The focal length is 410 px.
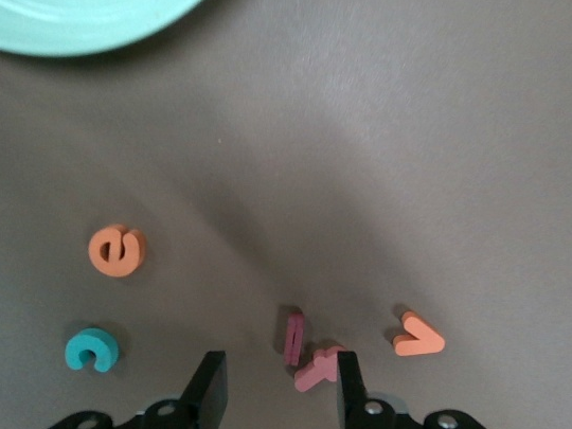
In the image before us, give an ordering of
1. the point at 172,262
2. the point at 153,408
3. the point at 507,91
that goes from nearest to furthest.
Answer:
the point at 153,408 < the point at 507,91 < the point at 172,262

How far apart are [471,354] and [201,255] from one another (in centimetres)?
15.2

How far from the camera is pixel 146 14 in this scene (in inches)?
6.68

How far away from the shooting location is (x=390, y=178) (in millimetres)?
198

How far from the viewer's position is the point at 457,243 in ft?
0.662

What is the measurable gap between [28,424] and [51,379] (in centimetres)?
3.3

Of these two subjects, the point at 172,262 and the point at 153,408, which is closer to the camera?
the point at 153,408

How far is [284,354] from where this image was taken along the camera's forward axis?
8.54 inches

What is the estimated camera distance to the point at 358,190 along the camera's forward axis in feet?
0.656

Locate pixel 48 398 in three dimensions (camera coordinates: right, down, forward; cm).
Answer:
(-13.4, 10.4, 23.5)

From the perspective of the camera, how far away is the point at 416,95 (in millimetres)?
189

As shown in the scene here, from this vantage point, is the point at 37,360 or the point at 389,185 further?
the point at 37,360

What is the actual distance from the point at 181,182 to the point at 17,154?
81 mm

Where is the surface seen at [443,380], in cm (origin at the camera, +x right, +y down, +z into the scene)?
(8.6, 9.0, 21.7)

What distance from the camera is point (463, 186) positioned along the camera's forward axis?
19.6 cm

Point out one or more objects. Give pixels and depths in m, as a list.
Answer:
- pinkish-red f-shaped letter [319,367]: 0.214 m

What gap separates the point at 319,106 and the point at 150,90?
7.9 centimetres

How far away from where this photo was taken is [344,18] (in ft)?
0.603
